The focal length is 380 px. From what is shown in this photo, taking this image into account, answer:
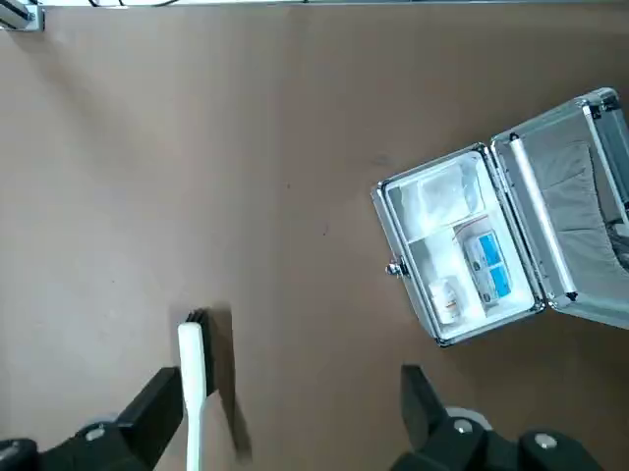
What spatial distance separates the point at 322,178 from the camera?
2.104ft

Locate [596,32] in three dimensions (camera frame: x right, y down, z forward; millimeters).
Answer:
(452, -330, 611)

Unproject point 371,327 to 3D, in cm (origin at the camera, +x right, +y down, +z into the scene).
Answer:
(9.6, 15.5, 65.2)

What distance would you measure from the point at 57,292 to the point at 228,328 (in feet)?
1.02

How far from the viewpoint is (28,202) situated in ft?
2.18

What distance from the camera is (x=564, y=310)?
0.51 meters

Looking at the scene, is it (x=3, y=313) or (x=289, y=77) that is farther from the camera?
(x=3, y=313)

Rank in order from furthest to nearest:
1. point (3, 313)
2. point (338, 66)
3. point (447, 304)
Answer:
point (3, 313)
point (338, 66)
point (447, 304)

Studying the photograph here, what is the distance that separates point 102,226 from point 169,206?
0.410ft

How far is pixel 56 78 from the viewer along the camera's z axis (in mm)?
650

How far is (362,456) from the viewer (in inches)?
26.15

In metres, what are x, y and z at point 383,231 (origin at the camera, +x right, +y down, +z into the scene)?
(0.114, -0.010, 0.641)

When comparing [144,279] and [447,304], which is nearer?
[447,304]

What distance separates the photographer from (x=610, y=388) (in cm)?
64.0

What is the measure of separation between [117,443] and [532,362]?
0.71m

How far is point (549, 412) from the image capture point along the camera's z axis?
64.7 centimetres

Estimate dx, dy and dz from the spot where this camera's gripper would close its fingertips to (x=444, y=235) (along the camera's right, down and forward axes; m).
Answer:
(0.193, -0.058, 0.389)

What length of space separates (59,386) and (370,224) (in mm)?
625

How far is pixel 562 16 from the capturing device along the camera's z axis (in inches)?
24.08

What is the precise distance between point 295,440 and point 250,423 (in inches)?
3.35

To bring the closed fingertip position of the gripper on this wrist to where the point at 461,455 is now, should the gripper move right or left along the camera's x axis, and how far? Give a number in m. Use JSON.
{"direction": "right", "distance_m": 0.041}

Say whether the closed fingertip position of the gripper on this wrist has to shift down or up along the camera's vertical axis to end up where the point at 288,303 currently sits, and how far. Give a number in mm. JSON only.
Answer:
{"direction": "down", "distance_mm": 60}

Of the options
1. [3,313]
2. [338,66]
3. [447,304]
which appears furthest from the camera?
[3,313]

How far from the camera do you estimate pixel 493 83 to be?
622mm

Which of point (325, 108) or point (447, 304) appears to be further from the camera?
point (325, 108)

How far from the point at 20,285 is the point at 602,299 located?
90.3 centimetres

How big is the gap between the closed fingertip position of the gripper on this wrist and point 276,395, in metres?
0.56
